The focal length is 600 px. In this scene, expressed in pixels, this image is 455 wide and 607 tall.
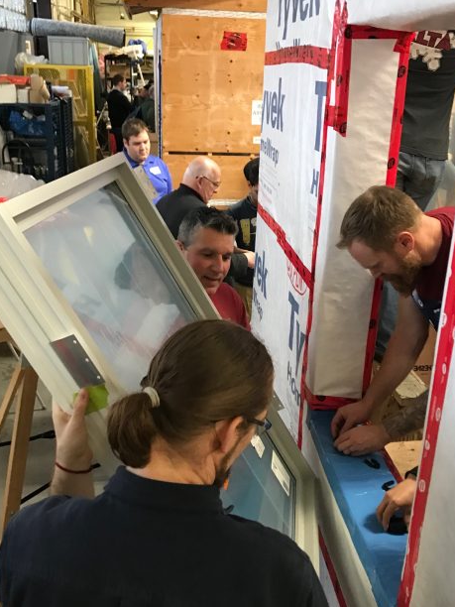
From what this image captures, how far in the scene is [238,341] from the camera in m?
1.09

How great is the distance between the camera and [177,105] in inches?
235

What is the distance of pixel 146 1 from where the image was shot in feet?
18.4

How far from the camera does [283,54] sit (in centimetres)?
266

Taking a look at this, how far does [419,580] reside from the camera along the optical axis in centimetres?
121

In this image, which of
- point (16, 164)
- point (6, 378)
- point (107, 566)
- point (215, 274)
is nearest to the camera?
point (107, 566)

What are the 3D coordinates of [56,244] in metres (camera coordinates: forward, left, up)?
(1.39, 0.40, 0.14)

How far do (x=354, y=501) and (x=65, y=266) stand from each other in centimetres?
110

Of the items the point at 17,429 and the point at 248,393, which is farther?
the point at 17,429

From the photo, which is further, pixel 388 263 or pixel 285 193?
pixel 285 193

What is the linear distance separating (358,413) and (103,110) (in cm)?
1170

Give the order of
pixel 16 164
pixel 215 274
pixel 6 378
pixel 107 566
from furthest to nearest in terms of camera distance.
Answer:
1. pixel 16 164
2. pixel 6 378
3. pixel 215 274
4. pixel 107 566

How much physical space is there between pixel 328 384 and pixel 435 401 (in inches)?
39.2

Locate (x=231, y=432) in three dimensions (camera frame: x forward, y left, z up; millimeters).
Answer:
(1056, -7, -228)

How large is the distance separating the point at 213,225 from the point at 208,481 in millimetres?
1624

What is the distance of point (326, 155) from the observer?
76.5 inches

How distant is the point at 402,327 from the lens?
2.19 meters

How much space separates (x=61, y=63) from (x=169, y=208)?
24.0 ft

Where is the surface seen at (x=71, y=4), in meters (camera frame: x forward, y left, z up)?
(13.67, 3.56, 6.84)

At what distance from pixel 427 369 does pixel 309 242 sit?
1707 mm

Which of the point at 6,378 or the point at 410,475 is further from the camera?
the point at 6,378

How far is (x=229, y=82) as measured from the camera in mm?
5919

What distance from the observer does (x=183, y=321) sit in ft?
6.17
